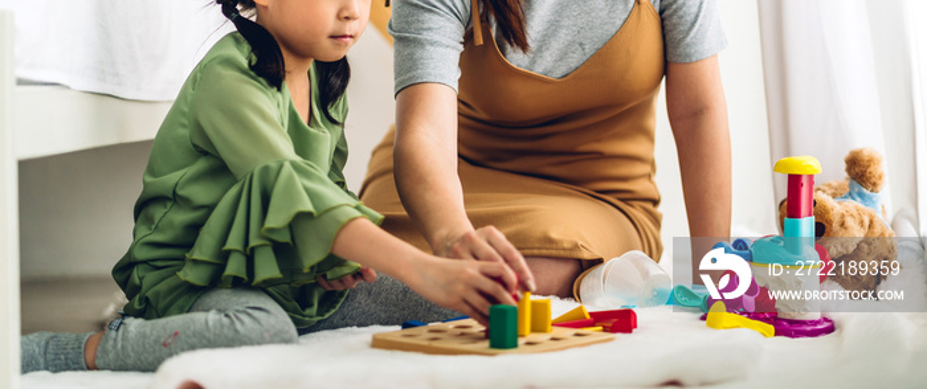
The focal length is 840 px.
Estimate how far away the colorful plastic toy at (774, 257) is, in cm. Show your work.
Endpoints: (785, 157), (785, 337)
True size ≈ 18.1 cm
Size in pixels = 337 − 157 = 180 px
Depth = focal length × true size / size in pixels = 840 × 18.1 / 180 = 84.5 cm
